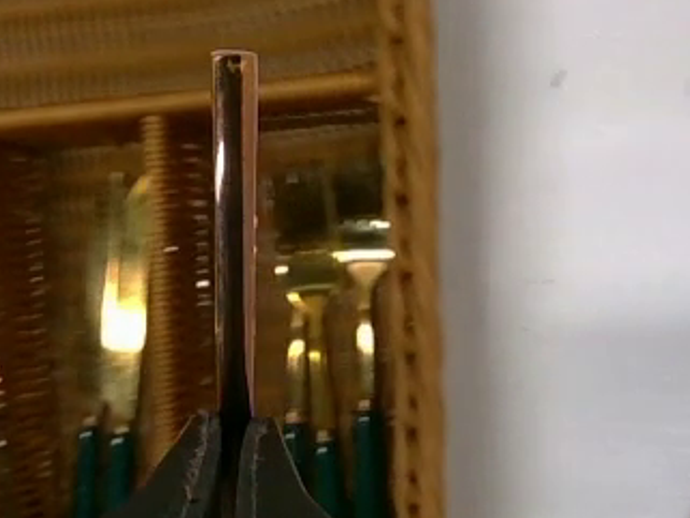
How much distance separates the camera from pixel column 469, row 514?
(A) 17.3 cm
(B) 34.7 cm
B
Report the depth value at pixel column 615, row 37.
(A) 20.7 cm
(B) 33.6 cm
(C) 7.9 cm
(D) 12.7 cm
B
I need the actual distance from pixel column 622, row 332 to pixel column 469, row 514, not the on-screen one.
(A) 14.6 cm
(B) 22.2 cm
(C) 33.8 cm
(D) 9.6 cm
D
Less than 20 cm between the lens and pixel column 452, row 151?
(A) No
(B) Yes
A
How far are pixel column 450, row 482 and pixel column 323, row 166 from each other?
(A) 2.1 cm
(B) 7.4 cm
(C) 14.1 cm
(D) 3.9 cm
C
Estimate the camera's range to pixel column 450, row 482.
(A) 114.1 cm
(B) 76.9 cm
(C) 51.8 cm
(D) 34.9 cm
D
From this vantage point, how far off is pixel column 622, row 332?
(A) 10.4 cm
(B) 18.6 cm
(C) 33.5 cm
C
